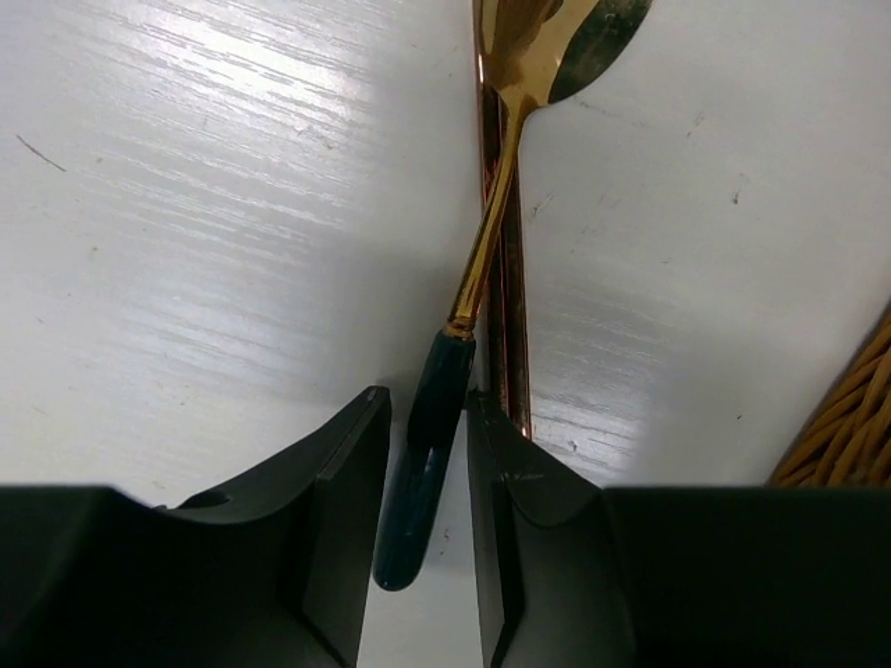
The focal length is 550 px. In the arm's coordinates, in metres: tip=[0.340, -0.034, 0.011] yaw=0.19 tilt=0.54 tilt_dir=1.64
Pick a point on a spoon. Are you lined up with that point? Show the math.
Spoon: at (546, 49)
Spot straight below the gripper: (423, 400)
Gap right in the image ~ 0.028 m
Gap up in the image ~ 0.085 m
Image right, in the arm's axes = (cos(yaw), sin(yaw)) = (cos(0.19), sin(0.19)) = (0.982, 0.189)
Image up, in the arm's axes = (-sin(yaw), cos(yaw)) = (-0.189, 0.982)
Move = gap right * image right + gap up * image up = 0.028 * (0.982, 0.189) + 0.085 * (-0.189, 0.982) = (0.011, 0.089) m
Goal = tip + move = (0.340, -0.034) + (0.011, 0.089) = (0.351, 0.055) m
Length of the move = sqrt(0.011**2 + 0.089**2) = 0.090 m
Lined up (within 0.02 m)? 0.090 >= 0.02, so no
